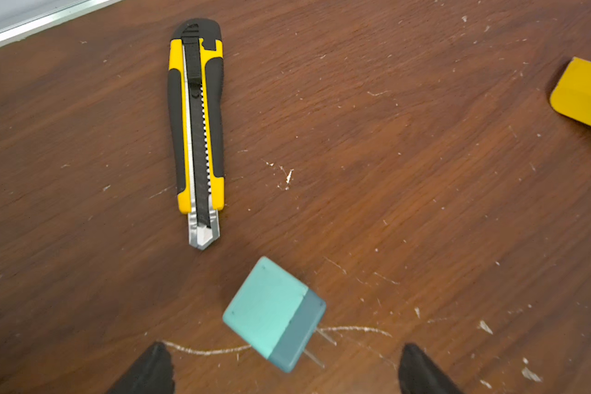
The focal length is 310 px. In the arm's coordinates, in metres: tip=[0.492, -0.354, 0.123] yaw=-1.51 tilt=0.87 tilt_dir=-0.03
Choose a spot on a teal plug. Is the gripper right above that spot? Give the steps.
Teal plug: pixel (269, 311)
Spot straight below the gripper: (265, 333)
Error right in the image ≈ 0.002 m
Error up in the image ≈ 0.010 m
Image right, in the arm's axes = (cos(yaw), sin(yaw)) = (cos(-1.51), sin(-1.51)) = (0.061, -0.998)
Image up, in the arm's axes = (-sin(yaw), cos(yaw)) = (0.998, 0.061)
Move = error right × image right + error up × image up = 0.002 × (0.061, -0.998) + 0.010 × (0.998, 0.061) = (0.010, -0.001) m
New position = tip + move = (0.492, -0.354) + (0.010, -0.001) = (0.502, -0.355) m
Length of the move = √(0.010² + (-0.001)²) = 0.010 m
Lined up (within 0.02 m)? 0.010 < 0.02, so yes
